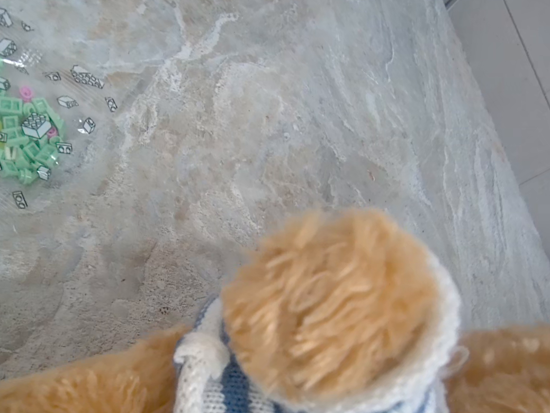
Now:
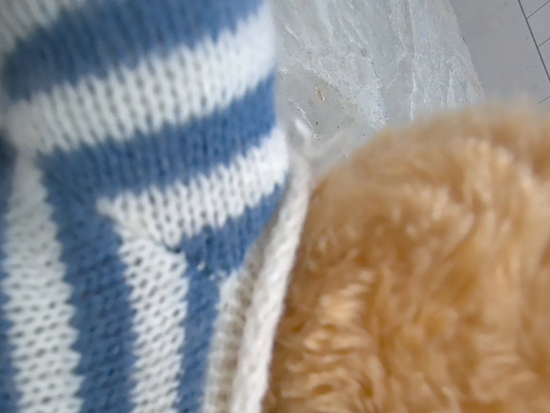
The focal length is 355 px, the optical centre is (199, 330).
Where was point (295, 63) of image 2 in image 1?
[351, 152]
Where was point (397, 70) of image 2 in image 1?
[431, 147]
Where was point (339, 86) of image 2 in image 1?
[386, 167]
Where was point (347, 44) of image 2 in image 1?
[391, 130]
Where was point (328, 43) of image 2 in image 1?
[377, 131]
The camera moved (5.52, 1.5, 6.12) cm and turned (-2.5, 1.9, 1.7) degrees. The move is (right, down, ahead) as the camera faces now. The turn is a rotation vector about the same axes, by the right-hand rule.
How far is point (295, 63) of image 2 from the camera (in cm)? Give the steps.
In image 1: (351, 152)
Lens distortion: small, but non-square pixels can throw off triangulation
Estimated depth ≈ 27.3 cm
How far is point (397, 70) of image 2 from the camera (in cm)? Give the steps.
In image 1: (431, 147)
Lens distortion: small, but non-square pixels can throw off triangulation
Estimated depth ≈ 35.2 cm
